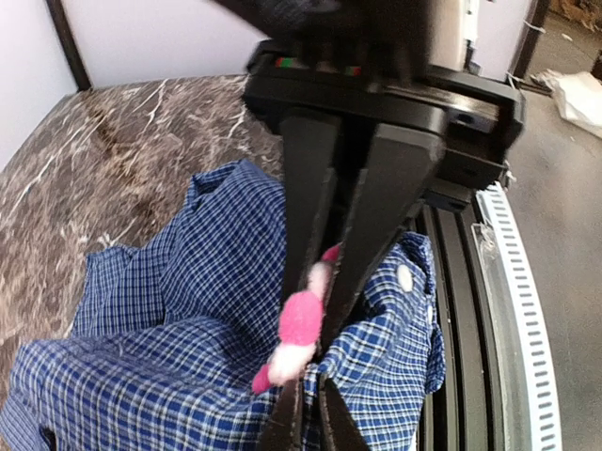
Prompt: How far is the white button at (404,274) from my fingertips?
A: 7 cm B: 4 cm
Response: A

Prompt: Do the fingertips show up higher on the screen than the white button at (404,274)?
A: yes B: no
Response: B

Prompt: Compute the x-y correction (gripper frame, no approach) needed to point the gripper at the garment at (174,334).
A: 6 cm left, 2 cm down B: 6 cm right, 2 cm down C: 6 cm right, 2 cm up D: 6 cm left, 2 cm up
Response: A

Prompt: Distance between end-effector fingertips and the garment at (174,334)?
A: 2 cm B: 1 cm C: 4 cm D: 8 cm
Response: D

